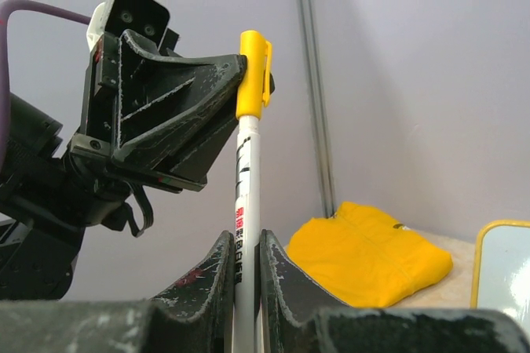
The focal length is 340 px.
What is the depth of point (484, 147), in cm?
65.9
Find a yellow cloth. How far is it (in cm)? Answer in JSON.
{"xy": [368, 258], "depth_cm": 66.7}
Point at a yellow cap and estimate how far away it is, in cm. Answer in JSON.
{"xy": [253, 100], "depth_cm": 14.7}
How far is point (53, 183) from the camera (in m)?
0.244
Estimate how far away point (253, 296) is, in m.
0.117
